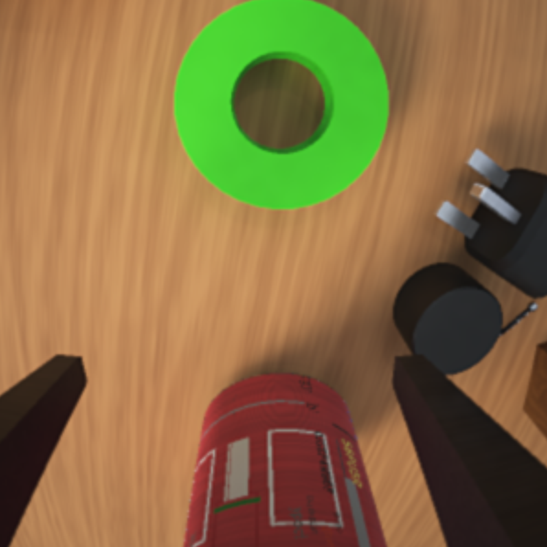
If I'm looking through this camera, how far away is the plug @ 527,230? Use inches. Just the number.
4.7
If I'm looking through this camera, how far away is the surface at 120,256? Use inches. Just the number.
6.2
If I'm looking through this camera, how far away is the surface at 118,261? Use inches. Just the number.
6.3
If I'm looking through this camera, how far away is the surface at 292,408? Use inches. Just the number.
6.0
If I'm looking through this camera, how far away is the bolt @ 518,318? Use inches. Just the number.
6.8
